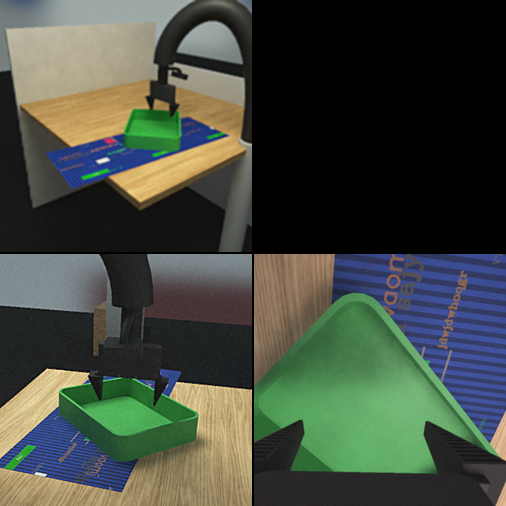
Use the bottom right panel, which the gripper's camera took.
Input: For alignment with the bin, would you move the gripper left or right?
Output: left
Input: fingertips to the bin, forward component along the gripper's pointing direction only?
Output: about 7.1 cm
